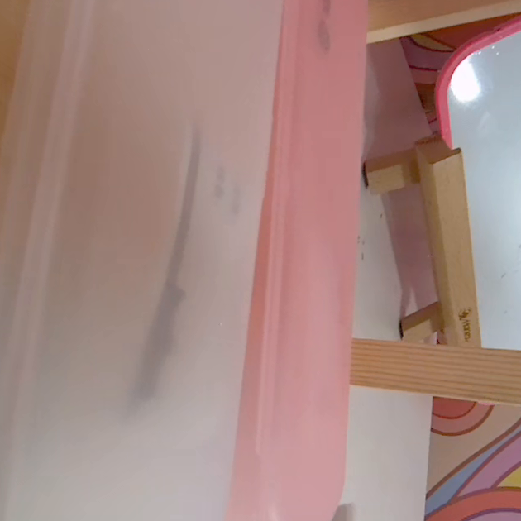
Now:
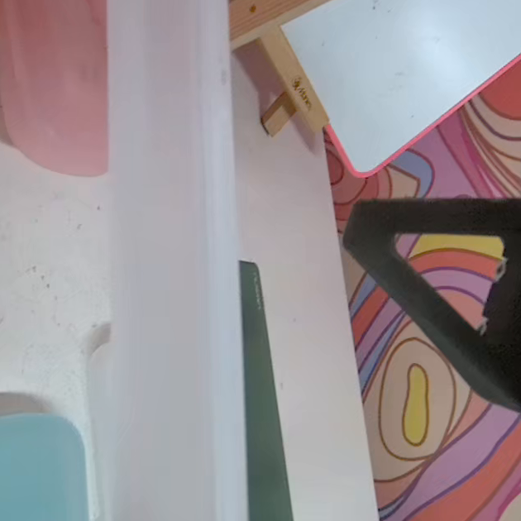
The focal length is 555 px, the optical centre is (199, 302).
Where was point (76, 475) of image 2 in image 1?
out of view
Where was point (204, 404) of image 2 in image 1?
moved
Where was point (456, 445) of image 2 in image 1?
out of view
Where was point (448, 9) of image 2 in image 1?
out of view
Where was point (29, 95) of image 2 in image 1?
[264, 474]
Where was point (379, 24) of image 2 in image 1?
out of view
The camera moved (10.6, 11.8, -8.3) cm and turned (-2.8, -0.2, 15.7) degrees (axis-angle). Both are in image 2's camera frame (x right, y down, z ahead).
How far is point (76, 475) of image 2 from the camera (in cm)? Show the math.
Match in image 1: out of view, so can't triangulate
Depth by eye ~ 26.5 cm
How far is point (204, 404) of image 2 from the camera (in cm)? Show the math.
Match in image 1: it moved, so can't triangulate
Depth by eye ~ 8.7 cm
